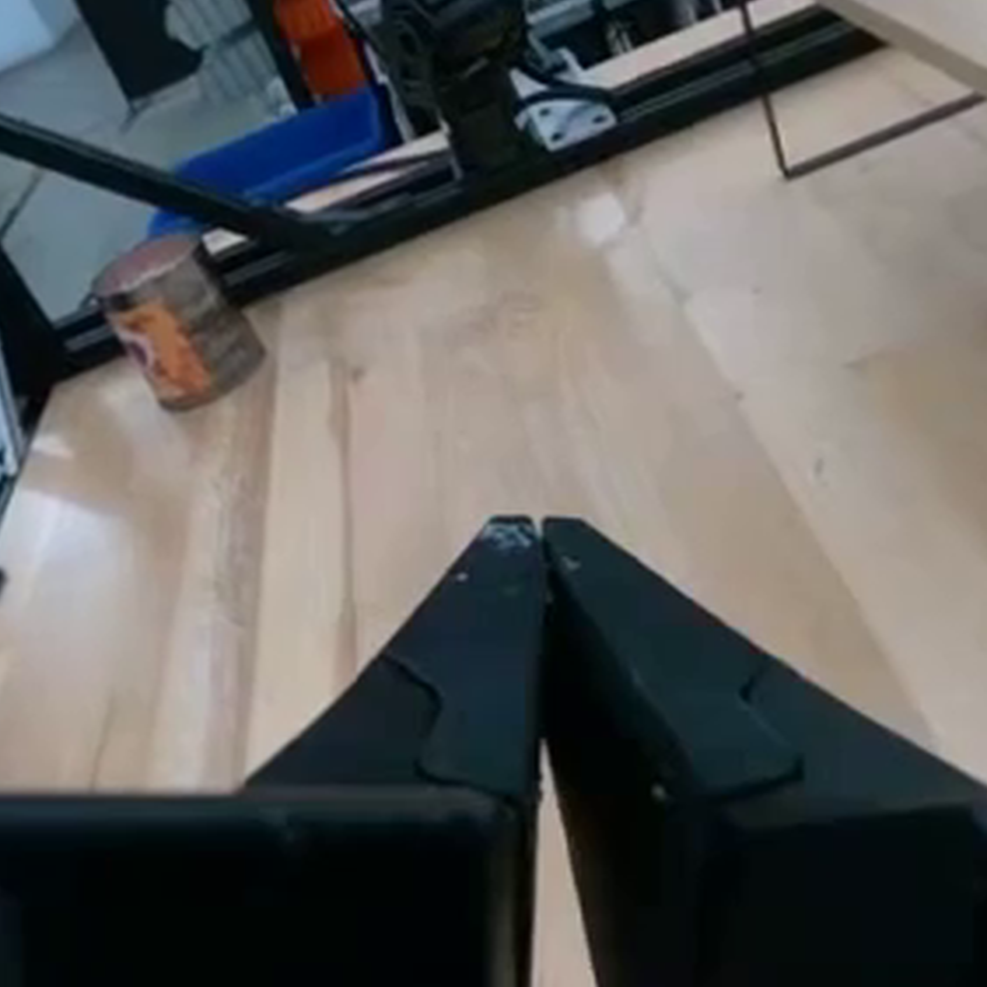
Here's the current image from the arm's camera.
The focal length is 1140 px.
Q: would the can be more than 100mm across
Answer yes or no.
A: no
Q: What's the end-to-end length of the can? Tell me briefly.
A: I make the can about 104mm.
